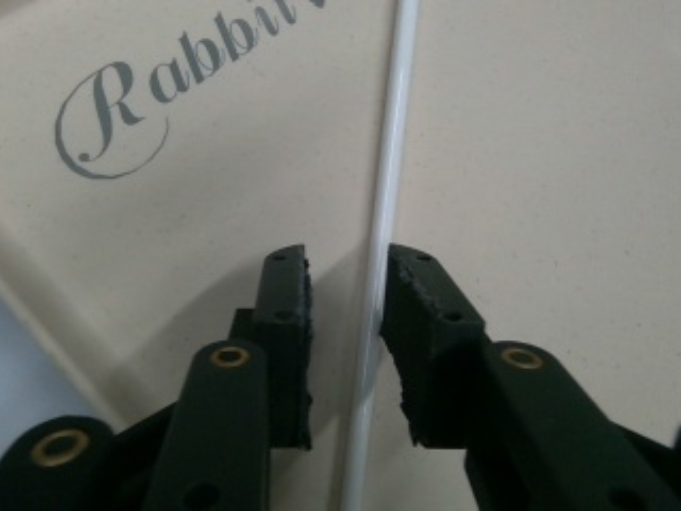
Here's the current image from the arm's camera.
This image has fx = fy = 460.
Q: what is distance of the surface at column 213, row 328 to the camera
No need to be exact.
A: Looks like 4 inches.
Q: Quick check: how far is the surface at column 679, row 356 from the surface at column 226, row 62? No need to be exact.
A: They're about 6 inches apart.
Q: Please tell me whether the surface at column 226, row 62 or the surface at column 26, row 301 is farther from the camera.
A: The surface at column 226, row 62 is farther.
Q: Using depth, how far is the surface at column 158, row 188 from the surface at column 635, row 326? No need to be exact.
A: My estimate is 5 inches.
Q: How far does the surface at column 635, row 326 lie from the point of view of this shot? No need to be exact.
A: The camera is 5 inches from the surface at column 635, row 326.
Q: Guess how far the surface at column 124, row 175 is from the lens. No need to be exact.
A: Close to 5 inches.
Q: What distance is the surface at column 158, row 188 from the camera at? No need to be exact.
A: The camera is 5 inches from the surface at column 158, row 188.
